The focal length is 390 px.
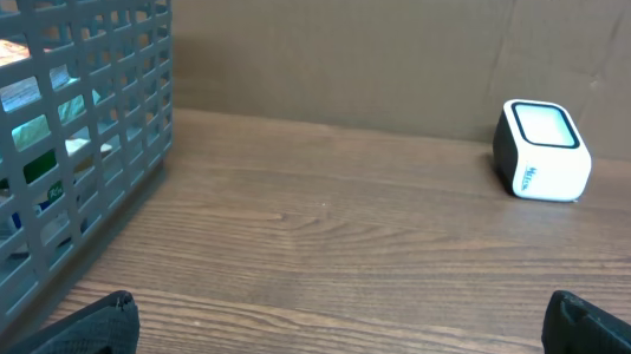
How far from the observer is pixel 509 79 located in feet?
1.810

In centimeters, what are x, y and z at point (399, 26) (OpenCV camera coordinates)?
(12.1, -21.6, 54.4)

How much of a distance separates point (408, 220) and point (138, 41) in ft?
1.016

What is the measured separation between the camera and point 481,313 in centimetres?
30.6

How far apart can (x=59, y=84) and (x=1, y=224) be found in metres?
0.095

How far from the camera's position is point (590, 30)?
0.502 m

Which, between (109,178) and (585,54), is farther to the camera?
(585,54)

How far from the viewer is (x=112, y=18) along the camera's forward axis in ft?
0.995

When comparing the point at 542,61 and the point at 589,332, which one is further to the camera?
the point at 542,61

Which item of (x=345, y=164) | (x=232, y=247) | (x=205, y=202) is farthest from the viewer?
(x=345, y=164)

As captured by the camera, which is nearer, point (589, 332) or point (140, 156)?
point (589, 332)

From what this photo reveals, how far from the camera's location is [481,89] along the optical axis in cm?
56.6

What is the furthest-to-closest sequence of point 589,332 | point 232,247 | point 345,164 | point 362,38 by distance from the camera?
point 362,38 → point 345,164 → point 232,247 → point 589,332

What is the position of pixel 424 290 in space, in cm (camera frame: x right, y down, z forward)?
(9.4, 9.8, 32.5)

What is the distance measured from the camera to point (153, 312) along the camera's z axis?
0.963 feet

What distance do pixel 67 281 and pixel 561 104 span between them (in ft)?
2.114

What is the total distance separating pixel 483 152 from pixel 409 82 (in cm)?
15.6

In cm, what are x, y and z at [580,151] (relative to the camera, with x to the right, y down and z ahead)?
(31.8, -3.1, 44.1)

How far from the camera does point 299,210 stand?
0.416 meters

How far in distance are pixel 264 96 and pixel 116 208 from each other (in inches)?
12.73

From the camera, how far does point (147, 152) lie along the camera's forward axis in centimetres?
38.5

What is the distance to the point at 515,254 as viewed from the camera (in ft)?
1.218

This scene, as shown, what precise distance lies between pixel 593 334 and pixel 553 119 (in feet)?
1.621
